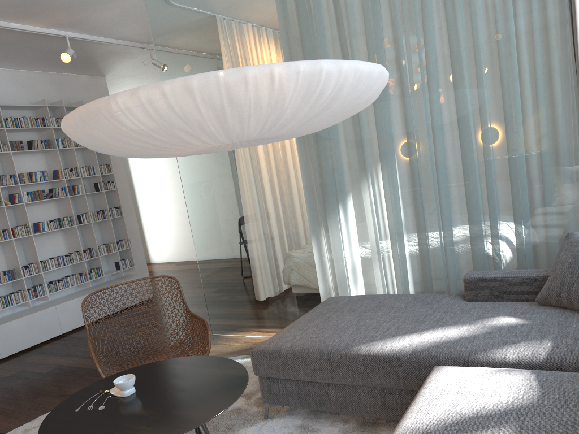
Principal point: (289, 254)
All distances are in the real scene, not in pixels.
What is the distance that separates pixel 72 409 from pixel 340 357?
119 centimetres

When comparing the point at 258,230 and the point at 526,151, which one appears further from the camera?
the point at 258,230

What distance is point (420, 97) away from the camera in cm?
301

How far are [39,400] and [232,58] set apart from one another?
2.80 metres

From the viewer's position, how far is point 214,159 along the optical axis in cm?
390

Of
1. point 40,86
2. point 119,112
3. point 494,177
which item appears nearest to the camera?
point 119,112

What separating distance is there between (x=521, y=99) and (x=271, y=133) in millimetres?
1549

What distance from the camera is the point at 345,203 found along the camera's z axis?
11.2ft

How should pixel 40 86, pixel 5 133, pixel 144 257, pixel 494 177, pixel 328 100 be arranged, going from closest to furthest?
pixel 328 100
pixel 494 177
pixel 5 133
pixel 40 86
pixel 144 257

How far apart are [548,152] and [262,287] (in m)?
2.19

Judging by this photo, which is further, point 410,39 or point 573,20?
point 410,39

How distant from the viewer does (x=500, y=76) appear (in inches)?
109

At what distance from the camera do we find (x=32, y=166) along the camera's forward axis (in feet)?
17.6

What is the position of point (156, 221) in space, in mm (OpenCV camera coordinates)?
(-2392, -602, 9021)

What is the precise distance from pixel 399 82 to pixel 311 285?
153 centimetres

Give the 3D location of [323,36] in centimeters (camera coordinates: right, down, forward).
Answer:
(22, -141, 323)

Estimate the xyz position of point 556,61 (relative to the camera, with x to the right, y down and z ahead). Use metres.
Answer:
(1.40, -1.01, 2.62)

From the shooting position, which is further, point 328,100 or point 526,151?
point 526,151

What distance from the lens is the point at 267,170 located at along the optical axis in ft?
12.1

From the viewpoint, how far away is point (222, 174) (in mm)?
3898

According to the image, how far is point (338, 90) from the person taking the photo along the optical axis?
184cm

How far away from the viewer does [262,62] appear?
350cm

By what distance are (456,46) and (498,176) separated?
0.78 m
